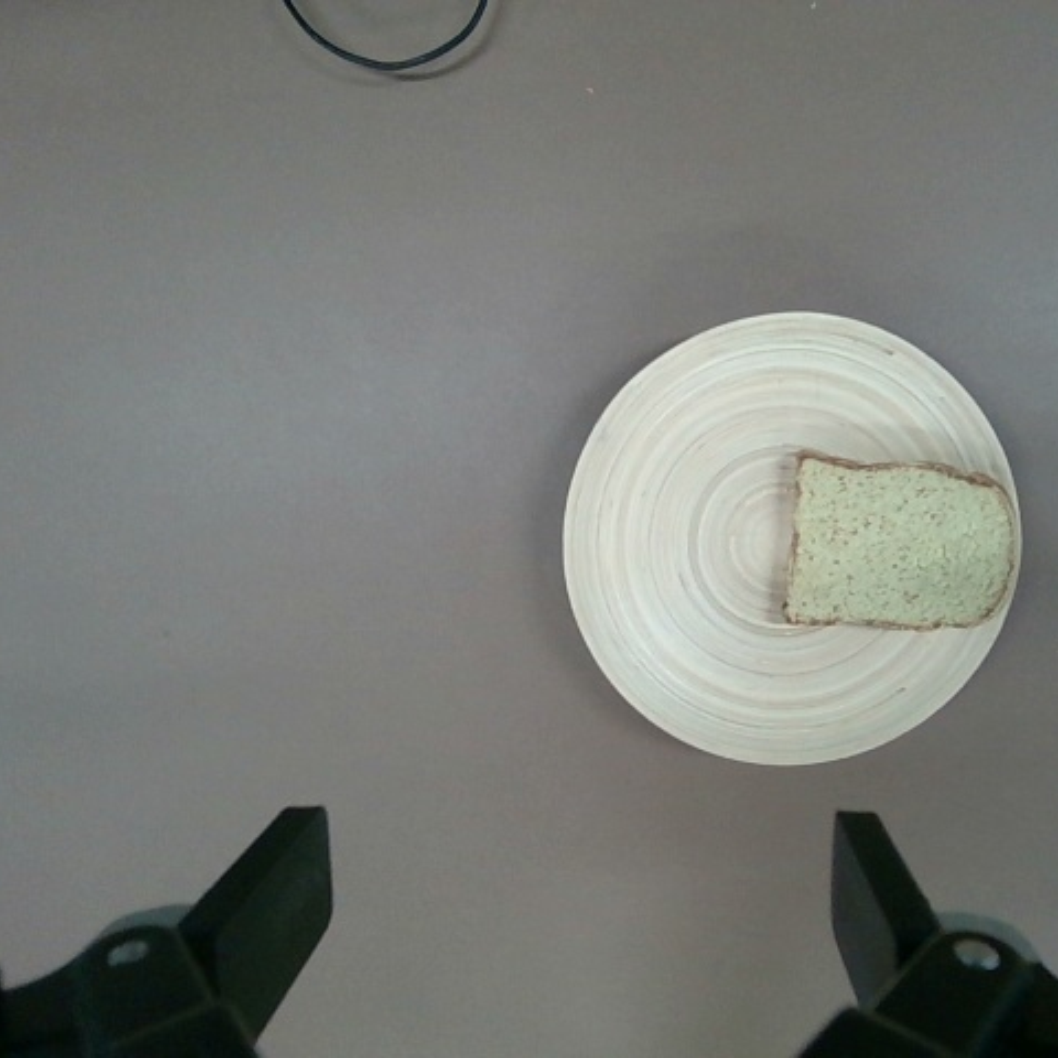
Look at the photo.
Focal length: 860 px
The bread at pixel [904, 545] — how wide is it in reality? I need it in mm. 139
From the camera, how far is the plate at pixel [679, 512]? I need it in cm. 59.1
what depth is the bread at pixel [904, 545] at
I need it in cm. 56.3
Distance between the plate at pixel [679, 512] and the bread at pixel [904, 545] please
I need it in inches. 6.0
